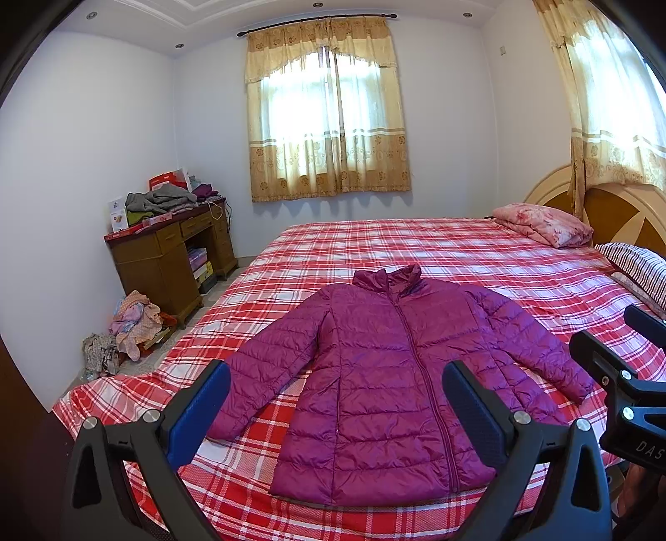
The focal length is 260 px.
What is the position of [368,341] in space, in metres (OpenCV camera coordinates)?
(0.063, 0.107, 0.485)

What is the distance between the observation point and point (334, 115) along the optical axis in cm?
192.0

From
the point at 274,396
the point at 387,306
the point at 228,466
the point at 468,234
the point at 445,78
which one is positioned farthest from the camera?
the point at 445,78

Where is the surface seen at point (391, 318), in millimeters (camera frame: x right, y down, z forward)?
(128, 73, 570)

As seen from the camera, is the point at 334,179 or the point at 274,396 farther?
the point at 334,179

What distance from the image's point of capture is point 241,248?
8.568ft

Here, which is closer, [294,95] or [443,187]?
[294,95]

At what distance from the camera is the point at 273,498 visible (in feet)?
0.800

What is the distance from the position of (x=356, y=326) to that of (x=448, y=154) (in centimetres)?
226.3

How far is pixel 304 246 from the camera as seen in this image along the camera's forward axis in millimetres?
1169

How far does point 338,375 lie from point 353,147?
2.170 metres

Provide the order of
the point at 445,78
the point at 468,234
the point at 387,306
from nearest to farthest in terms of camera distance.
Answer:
the point at 387,306 → the point at 468,234 → the point at 445,78

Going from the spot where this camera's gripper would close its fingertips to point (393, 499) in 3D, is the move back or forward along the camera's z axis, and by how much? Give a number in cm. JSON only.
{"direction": "forward", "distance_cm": 9.8}

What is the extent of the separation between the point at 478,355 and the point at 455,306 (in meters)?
0.147

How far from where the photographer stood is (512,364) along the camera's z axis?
390 mm

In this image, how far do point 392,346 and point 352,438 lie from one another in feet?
0.681

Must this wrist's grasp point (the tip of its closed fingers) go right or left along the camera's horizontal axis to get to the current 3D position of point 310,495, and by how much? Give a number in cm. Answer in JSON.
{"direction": "left", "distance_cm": 3.1}

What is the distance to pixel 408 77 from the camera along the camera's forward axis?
68.22 inches

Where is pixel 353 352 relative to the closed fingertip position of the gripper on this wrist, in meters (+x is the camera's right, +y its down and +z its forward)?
(0.033, 0.085, 0.321)

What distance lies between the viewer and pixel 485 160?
2.001 metres

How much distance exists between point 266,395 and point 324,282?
456 mm

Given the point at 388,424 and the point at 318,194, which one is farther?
the point at 318,194

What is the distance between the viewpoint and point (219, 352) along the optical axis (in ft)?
1.687

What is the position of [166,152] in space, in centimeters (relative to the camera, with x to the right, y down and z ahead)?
(-176.1, -139.3, 197.1)

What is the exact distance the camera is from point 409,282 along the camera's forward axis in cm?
65.1

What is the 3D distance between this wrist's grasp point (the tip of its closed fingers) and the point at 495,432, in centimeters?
8.7

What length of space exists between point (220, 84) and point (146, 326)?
2.378 meters
